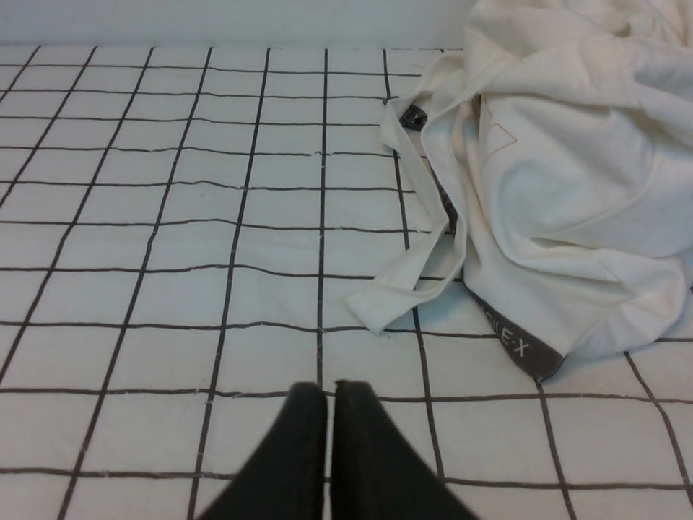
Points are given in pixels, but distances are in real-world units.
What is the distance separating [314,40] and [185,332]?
0.329m

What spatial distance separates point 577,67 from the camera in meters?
0.302

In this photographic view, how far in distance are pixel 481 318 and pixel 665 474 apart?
0.339ft

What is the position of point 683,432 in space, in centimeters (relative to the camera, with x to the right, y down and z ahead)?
(14.3, 7.4, 28.4)

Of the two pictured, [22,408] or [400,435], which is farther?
[22,408]

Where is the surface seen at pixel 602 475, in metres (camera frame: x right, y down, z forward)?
(0.103, 0.087, 0.267)

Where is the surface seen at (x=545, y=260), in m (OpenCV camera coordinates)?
(0.099, 0.000, 0.330)

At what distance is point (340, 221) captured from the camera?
15.10 inches

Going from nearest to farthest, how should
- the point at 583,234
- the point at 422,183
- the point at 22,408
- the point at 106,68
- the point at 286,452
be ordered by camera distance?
the point at 286,452
the point at 22,408
the point at 583,234
the point at 422,183
the point at 106,68

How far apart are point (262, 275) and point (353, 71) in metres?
0.246

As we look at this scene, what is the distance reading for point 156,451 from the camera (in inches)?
10.44

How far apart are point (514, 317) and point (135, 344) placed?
0.588 ft

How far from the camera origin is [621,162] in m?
0.301

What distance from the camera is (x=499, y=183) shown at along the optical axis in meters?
0.328

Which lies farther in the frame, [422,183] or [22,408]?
[422,183]

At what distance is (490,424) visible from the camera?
0.282 metres

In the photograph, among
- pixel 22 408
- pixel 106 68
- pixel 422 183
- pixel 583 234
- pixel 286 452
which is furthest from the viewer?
pixel 106 68

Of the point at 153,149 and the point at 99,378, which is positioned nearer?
the point at 99,378

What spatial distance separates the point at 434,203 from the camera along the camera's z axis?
386 mm

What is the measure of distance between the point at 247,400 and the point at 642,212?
0.201 meters

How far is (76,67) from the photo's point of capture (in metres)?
0.517

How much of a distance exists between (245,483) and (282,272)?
0.884 feet

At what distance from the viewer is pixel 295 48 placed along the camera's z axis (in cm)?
55.6
